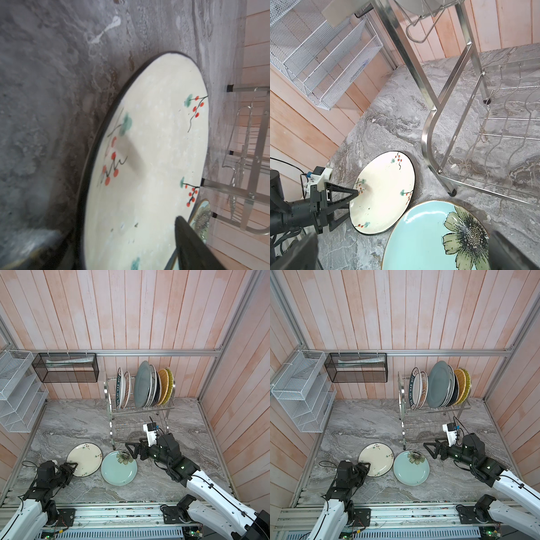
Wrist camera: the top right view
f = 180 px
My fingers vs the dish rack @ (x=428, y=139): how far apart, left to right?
Right: 3.6 centimeters
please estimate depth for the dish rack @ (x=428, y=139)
27.6 centimeters
